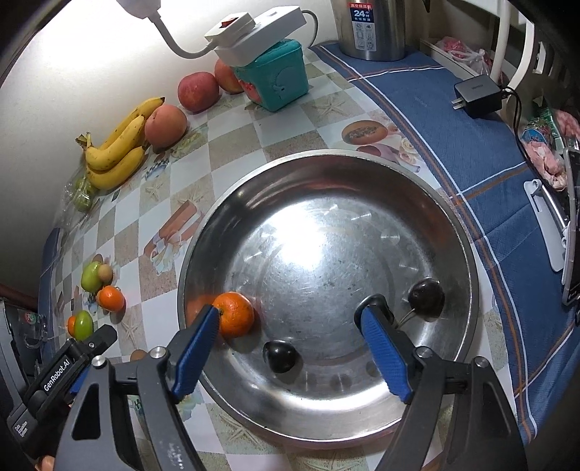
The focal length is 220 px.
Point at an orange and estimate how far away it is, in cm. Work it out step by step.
Pixel: (236, 314)
Opposite edges: (229, 291), (241, 336)
Size in pixels = √((241 - 229)² + (336 - 291)²) = 47 px
True size ≈ 3.7 cm
Depth = focal length × true size / size in pixels = 220 × 3.7 / 47 = 17.3 cm
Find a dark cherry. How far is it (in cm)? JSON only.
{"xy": [281, 356], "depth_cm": 15.1}
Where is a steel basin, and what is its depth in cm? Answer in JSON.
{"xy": [362, 174], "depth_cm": 17.6}
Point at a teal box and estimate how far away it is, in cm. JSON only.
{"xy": [277, 78], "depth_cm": 21.3}
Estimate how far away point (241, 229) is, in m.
0.20
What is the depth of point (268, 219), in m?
0.21
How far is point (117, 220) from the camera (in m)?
0.28
